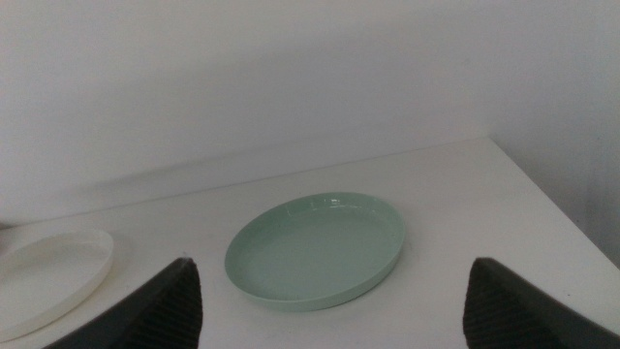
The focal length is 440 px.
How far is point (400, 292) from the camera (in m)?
0.38
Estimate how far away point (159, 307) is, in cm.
9.1
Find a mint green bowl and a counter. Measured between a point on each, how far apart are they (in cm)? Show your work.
Mint green bowl: at (315, 249), depth ~ 45.6 cm
Counter: at (484, 223), depth ~ 44.1 cm
Gap across the image ~ 17.2 cm
Depth gap = 45.6 - 44.1 = 1.5 cm
Total distance = sqrt(gap across the image**2 + depth gap**2) = sqrt(17.2**2 + 1.5**2) = 17.3 cm
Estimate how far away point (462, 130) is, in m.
0.62
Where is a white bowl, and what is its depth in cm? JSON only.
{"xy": [48, 271], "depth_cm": 53.7}
